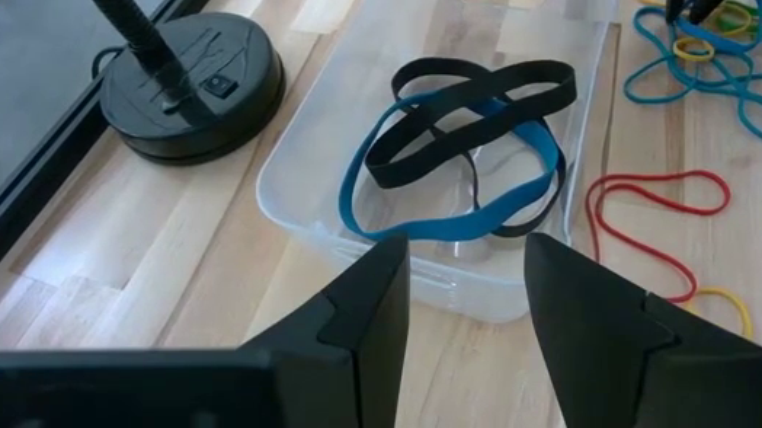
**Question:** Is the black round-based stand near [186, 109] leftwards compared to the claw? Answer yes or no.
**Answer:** Yes

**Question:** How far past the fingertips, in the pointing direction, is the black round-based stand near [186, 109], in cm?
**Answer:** 21.1 cm

